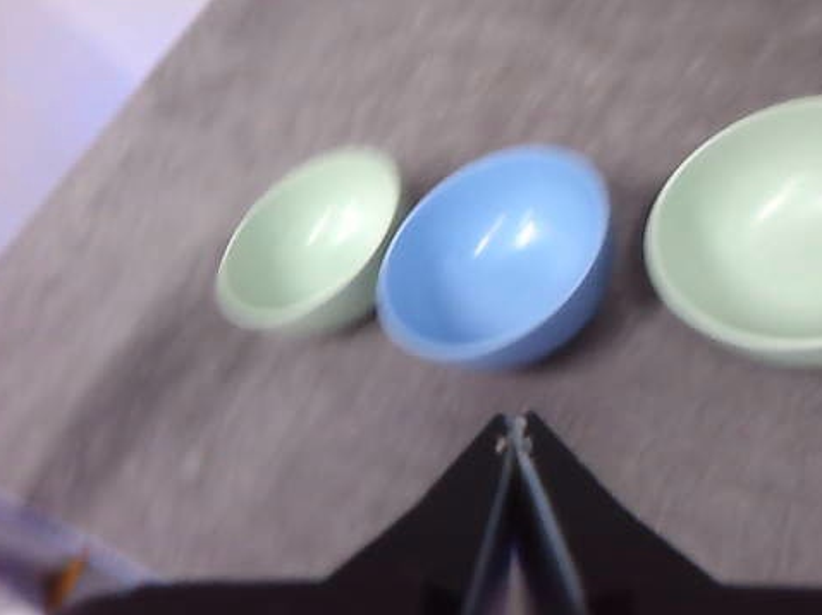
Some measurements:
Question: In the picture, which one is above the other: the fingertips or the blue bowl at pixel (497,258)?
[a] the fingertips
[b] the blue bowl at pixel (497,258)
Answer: b

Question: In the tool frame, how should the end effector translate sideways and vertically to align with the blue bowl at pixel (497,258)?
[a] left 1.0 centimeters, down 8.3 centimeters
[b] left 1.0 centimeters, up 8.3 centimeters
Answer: a

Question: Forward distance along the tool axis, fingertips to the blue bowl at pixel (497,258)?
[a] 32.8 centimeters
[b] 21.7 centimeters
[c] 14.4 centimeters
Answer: a

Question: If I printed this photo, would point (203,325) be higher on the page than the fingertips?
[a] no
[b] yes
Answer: b

